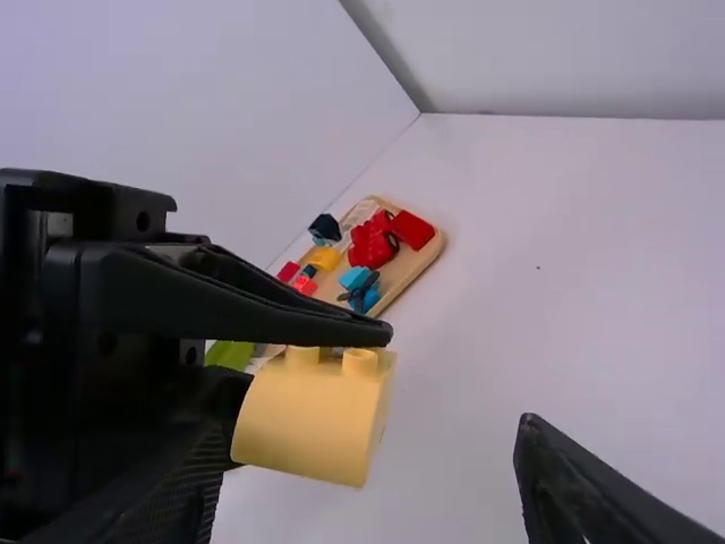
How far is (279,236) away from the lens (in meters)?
0.791

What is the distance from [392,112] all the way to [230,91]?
285 millimetres

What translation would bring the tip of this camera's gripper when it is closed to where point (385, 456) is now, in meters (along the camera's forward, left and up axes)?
(0.256, -0.017, -0.107)

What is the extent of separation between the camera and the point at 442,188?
587 millimetres

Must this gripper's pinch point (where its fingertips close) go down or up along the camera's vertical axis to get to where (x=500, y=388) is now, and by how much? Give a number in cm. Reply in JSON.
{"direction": "down", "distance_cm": 4.6}

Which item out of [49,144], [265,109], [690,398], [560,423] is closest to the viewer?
[690,398]

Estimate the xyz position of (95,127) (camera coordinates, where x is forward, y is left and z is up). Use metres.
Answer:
(0.635, 0.387, 0.216)

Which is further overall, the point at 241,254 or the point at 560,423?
the point at 241,254

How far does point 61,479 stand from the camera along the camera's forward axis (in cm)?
10.8

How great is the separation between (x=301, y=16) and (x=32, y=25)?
1.204 feet

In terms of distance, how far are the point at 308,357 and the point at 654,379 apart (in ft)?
0.767

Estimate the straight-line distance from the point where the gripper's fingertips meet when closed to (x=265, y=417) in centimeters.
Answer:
2.6

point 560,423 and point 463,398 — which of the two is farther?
point 463,398

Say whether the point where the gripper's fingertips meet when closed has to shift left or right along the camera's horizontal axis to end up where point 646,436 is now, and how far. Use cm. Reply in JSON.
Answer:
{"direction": "right", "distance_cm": 15.3}

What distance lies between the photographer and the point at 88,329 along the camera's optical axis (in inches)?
4.32

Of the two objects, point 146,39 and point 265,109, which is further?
point 265,109

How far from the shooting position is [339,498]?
35.2 cm

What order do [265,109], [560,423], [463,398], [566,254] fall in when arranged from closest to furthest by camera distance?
1. [560,423]
2. [463,398]
3. [566,254]
4. [265,109]

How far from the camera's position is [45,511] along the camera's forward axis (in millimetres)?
111

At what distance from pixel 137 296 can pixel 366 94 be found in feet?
2.456

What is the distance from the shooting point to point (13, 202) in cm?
10.8

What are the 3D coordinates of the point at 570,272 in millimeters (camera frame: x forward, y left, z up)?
(350, -163, 4)

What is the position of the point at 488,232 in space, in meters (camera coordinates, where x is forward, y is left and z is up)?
(0.455, -0.128, 0.045)

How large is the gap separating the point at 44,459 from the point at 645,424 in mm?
273

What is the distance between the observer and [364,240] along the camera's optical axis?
1.842 feet

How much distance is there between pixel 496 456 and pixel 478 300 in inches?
5.77

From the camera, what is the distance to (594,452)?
252mm
